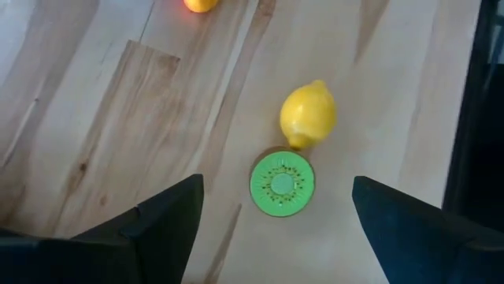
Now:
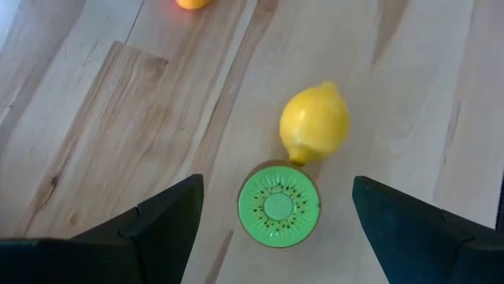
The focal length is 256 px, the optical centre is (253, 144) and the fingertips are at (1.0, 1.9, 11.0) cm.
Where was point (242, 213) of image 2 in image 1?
[253, 190]
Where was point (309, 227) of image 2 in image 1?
[306, 200]
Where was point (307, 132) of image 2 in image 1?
[304, 124]
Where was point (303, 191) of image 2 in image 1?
[302, 171]
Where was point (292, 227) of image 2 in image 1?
[292, 200]
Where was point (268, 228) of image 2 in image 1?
[274, 201]
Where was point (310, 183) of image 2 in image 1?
[307, 164]
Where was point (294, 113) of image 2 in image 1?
[292, 108]
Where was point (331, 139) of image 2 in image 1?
[323, 128]
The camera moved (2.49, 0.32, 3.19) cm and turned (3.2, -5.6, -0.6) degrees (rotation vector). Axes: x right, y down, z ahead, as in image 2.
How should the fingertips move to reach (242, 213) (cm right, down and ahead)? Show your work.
Same point in image 1: (253, 190)
Lens distortion: small
With the camera's turn undone = (253, 190) rotated by (-3.2, 5.6, 0.6) degrees = (278, 205)
Disparity in x = 278 − 242 = 36 px
Pixels from centre = 278 − 253 = 25 px
Depth = (focal length × move right − pixels from centre × move ahead) ÷ disparity = (256 × 2.49 − 25 × 3.19) ÷ 36 = (637.44 − 79.75) ÷ 36 = 557.69 ÷ 36 = 15.5 cm
Right of the camera = (x − centre x) × depth ÷ focal length = (242 − 253) × 15.5 ÷ 256 = -0.7 cm
Down from the camera = (y − centre y) × depth ÷ focal length = (213 − 144) × 15.5 ÷ 256 = 4.2 cm
From the fingertips = (right, down, depth) − fingertips = (-0.7, 4.2, 15.5) − (1.0, 1.9, 11.0) = (-1.7, 2.3, 4.5) cm
Would closing now pinch that exact spot? no
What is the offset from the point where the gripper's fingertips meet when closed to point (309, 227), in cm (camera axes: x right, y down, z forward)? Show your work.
Same point in image 1: (306, 200)
Lens distortion: small
With the camera's turn undone = (306, 200) rotated by (-3.2, 5.6, 0.6) degrees = (333, 218)
Disparity in x = 333 − 309 = 24 px
Pixels from centre = 333 − 253 = 80 px
Depth = (focal length × move right − pixels from centre × move ahead) ÷ disparity = (256 × 2.49 − 80 × 3.19) ÷ 24 = (637.44 − 255.2) ÷ 24 = 382.24 ÷ 24 = 15.9 cm
Right of the camera = (x − centre x) × depth ÷ focal length = (309 − 253) × 15.9 ÷ 256 = 3.5 cm
Down from the camera = (y − centre y) × depth ÷ focal length = (227 − 144) × 15.9 ÷ 256 = 5.2 cm
From the fingertips = (right, down, depth) − fingertips = (3.5, 5.2, 15.9) − (1.0, 1.9, 11.0) = (2.5, 3.3, 4.9) cm
Would closing now pinch that exact spot? no
